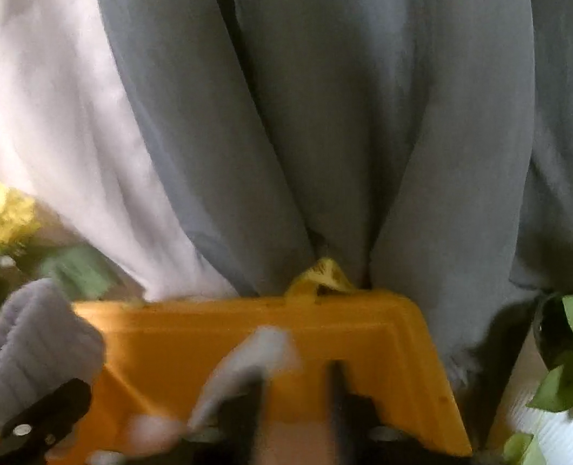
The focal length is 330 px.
1. I'm wondering how far point (230,307) is from point (105,390). Measure in inches. Leave out the unit.
6.2
2. Point (12,233) is how far from the camera? Measure in inches. Leave out the unit.
8.1
3. Please report the distance between the lens and point (524,296). Measure in inches. Leave out the unit.
11.4
